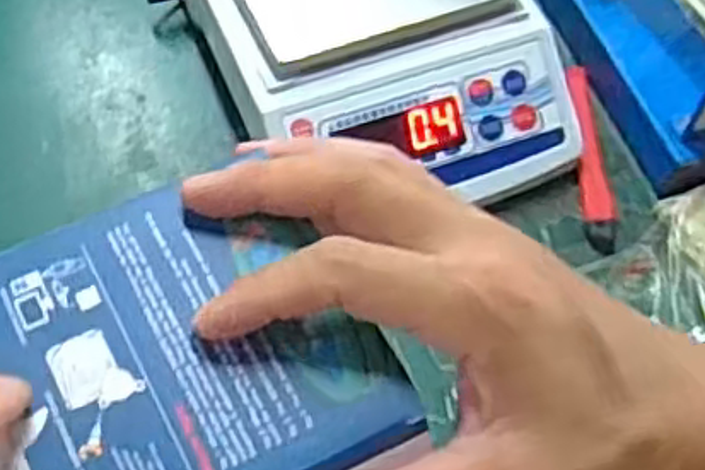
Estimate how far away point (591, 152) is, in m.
0.561
